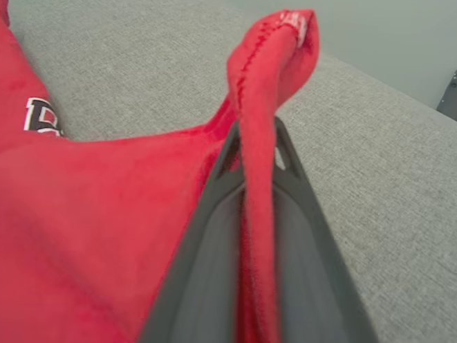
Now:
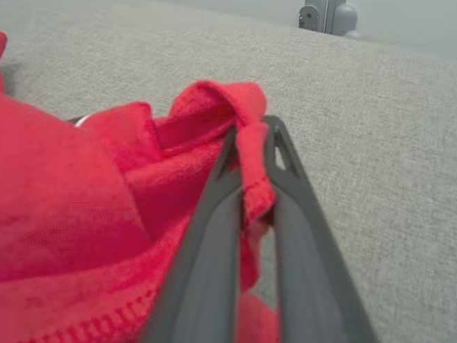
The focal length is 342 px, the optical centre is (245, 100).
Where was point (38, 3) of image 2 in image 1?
[163, 16]
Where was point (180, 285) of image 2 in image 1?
on the gripper
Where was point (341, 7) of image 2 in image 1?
out of view
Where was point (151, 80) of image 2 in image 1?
hidden
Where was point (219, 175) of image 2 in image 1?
on the gripper
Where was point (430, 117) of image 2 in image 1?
out of view
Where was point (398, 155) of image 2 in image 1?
out of view
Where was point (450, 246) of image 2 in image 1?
out of view
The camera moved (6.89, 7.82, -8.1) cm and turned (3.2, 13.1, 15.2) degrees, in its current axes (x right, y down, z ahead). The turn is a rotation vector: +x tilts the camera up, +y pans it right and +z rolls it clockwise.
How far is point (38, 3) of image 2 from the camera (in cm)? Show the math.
Same point in image 1: (163, 16)
Lens distortion: small
With the camera's turn undone = (163, 16) rotated by (-3.2, -13.1, -15.2) degrees = (57, 66)
Parallax in y = 66 - 3 = 63 px
Pixels from centre = 66 - 100 = -34 px
Depth = (focal length * move down - pixels from centre * move ahead) / parallax = (342 * 7.82 - (-34) * (-8.1)) / 63 = (2674.44 - 275.4) / 63 = 2399.04 / 63 = 38.1 cm
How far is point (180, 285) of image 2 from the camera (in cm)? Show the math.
Same point in image 1: it moves with the camera, so can't triangulate
Estimated depth: about 5.7 cm
